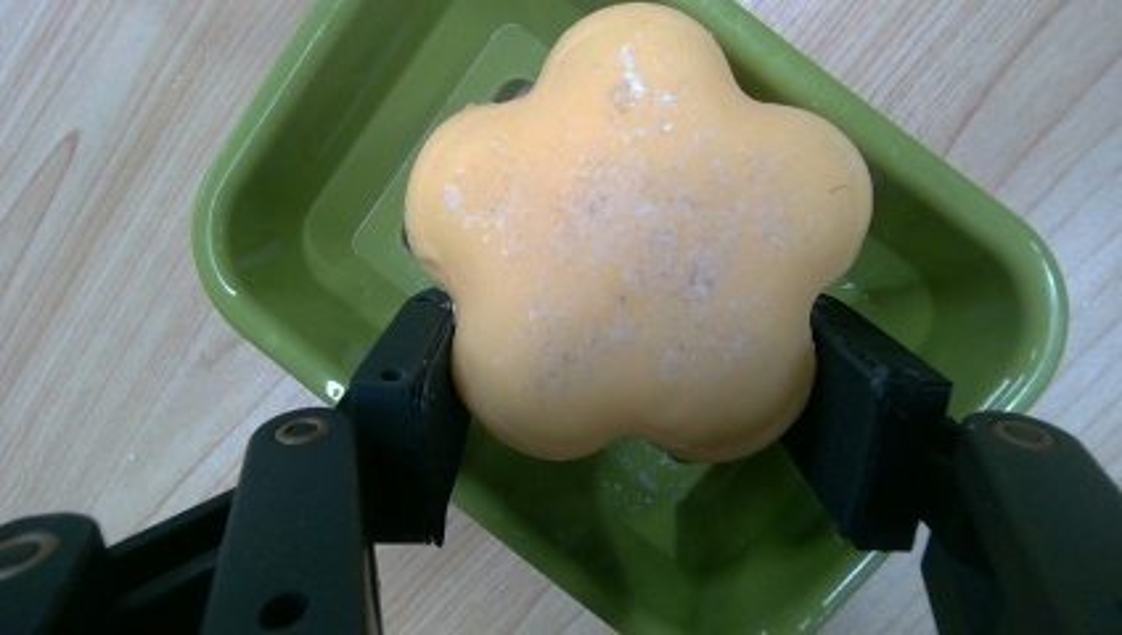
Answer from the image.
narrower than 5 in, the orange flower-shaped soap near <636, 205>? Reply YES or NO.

YES

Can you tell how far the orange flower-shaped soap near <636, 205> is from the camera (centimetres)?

Approximately 6.8 cm

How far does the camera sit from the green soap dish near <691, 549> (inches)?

Approximately 4.4 in

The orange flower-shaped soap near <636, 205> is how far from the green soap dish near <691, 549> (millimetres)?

Approximately 76 mm

